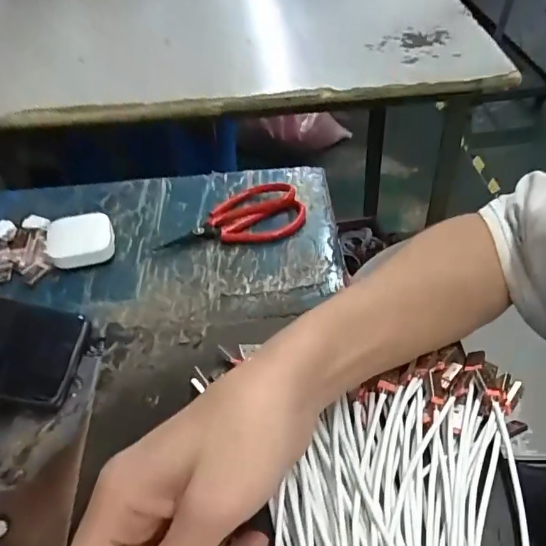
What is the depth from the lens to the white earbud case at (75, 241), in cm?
40.7
